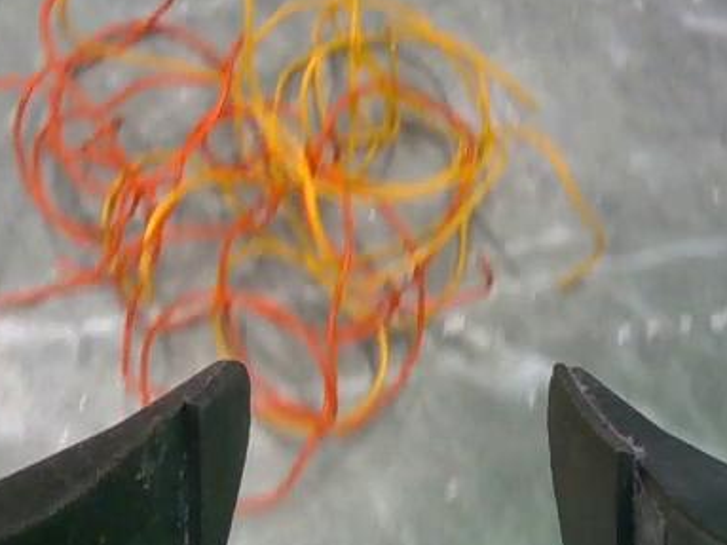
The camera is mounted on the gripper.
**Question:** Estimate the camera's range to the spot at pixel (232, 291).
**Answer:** 10 in

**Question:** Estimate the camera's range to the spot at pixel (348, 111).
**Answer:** 11 in

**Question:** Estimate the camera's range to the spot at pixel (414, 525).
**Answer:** 9 in

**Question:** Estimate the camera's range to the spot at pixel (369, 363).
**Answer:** 10 in

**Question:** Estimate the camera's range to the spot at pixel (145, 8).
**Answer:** 11 in

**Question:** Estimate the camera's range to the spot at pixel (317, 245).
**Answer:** 10 in

